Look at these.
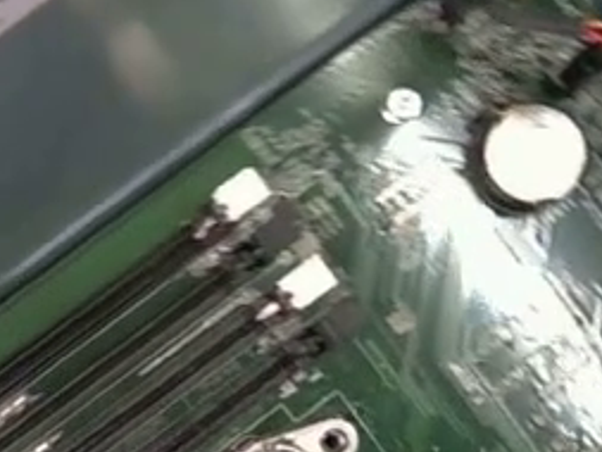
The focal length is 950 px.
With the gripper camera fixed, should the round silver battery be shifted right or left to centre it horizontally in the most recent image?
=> left
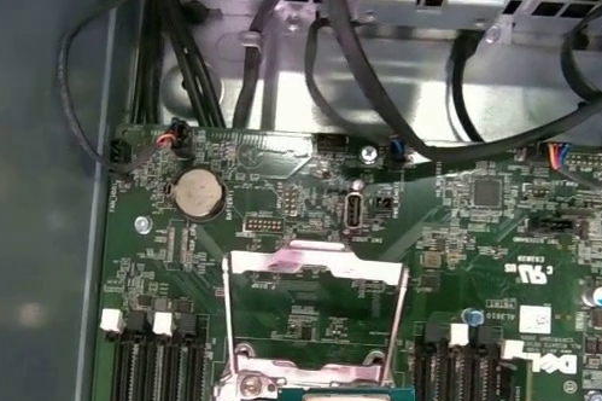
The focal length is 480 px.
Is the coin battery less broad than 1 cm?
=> nope
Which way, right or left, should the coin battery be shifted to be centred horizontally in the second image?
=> right
